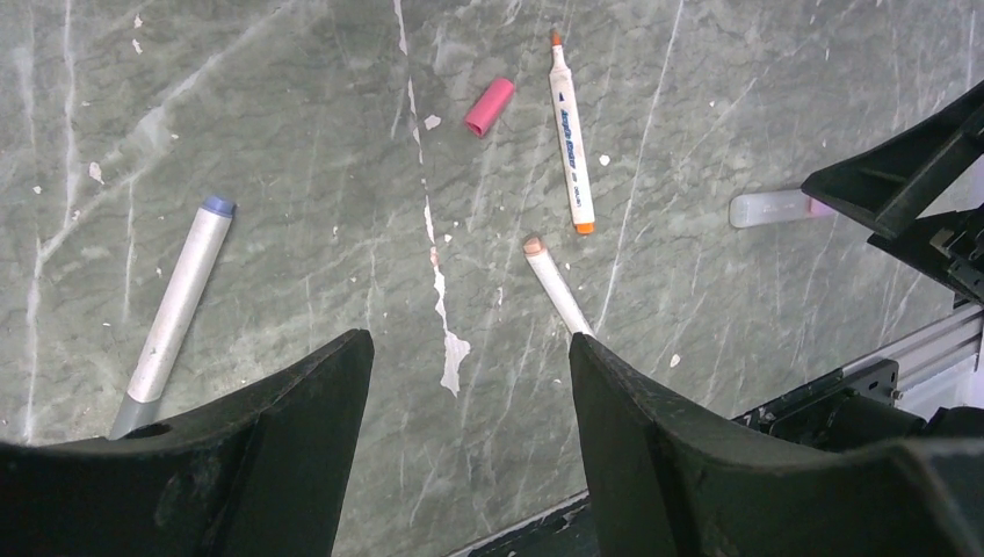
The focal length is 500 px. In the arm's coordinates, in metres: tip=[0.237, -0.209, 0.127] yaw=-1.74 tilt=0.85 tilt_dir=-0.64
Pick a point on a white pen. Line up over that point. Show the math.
White pen: at (562, 81)
Spot straight below the gripper: (370, 281)
Error right in the picture ≈ 0.105 m
Error up in the picture ≈ 0.107 m
Picture right, in the arm's axes = (cos(yaw), sin(yaw)) = (cos(-1.74), sin(-1.74)) = (-0.168, -0.986)
Picture up, in the arm's axes = (-sin(yaw), cos(yaw)) = (0.986, -0.168)
Move = error right * picture right + error up * picture up = 0.105 * (-0.168, -0.986) + 0.107 * (0.986, -0.168) = (0.088, -0.122) m
Goal = tip + move = (0.237, -0.209) + (0.088, -0.122) = (0.325, -0.331) m
Distance to move = sqrt(0.088^2 + (-0.122)^2) = 0.150 m
Lined up before the move (within 0.02 m)? 0.150 >= 0.02, so no
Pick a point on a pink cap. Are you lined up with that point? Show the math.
Pink cap: at (490, 105)
Spot straight below the gripper: (370, 281)
Error right in the picture ≈ 0.061 m
Error up in the picture ≈ 0.090 m
Picture right, in the arm's axes = (cos(yaw), sin(yaw)) = (cos(-1.74), sin(-1.74)) = (-0.168, -0.986)
Picture up, in the arm's axes = (-sin(yaw), cos(yaw)) = (0.986, -0.168)
Move = error right * picture right + error up * picture up = 0.061 * (-0.168, -0.986) + 0.090 * (0.986, -0.168) = (0.078, -0.075) m
Goal = tip + move = (0.237, -0.209) + (0.078, -0.075) = (0.315, -0.284) m
Distance to move = sqrt(0.078^2 + (-0.075)^2) = 0.108 m
Lined up (within 0.02 m)? 0.108 >= 0.02, so no
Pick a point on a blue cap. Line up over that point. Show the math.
Blue cap: at (216, 205)
Spot straight below the gripper: (370, 281)
Error right in the picture ≈ -0.067 m
Error up in the picture ≈ 0.038 m
Picture right, in the arm's axes = (cos(yaw), sin(yaw)) = (cos(-1.74), sin(-1.74)) = (-0.168, -0.986)
Picture up, in the arm's axes = (-sin(yaw), cos(yaw)) = (0.986, -0.168)
Move = error right * picture right + error up * picture up = -0.067 * (-0.168, -0.986) + 0.038 * (0.986, -0.168) = (0.049, 0.060) m
Goal = tip + move = (0.237, -0.209) + (0.049, 0.060) = (0.286, -0.149) m
Distance to move = sqrt(0.049^2 + 0.060^2) = 0.077 m
Lined up before the move (within 0.02 m)? 0.077 >= 0.02, so no
